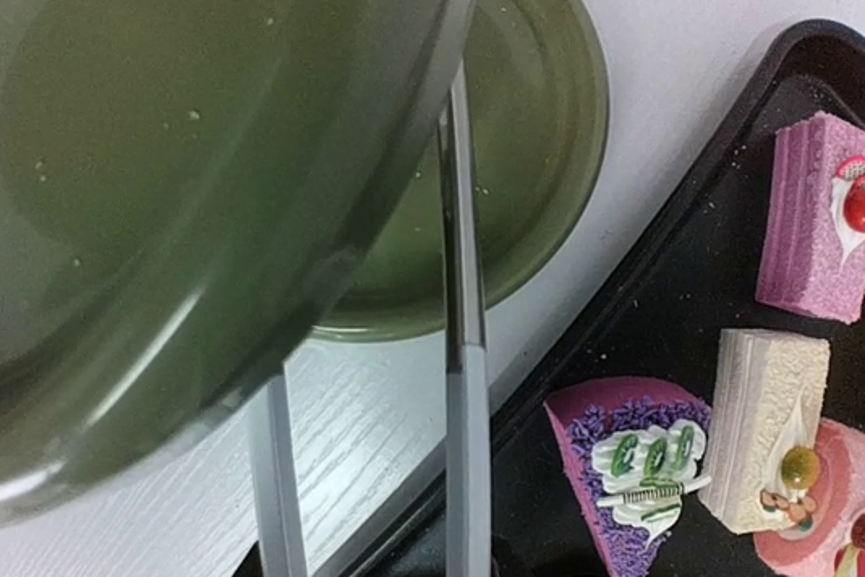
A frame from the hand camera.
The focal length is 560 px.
Which of left or right would make the claim 'the pink cake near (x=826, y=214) isn't on the gripper's ___' the truth, judging by the camera view? Left.
Does the pink cake appear somewhere other than left of the photo's centre? Yes.
Poking the black rectangular tray near (x=682, y=287) so it moves away from the image's vertical centre line: right or left side? Left.
Starting from the centre of the picture, which direction leads away from the black rectangular tray near (x=682, y=287), right or left? Left.
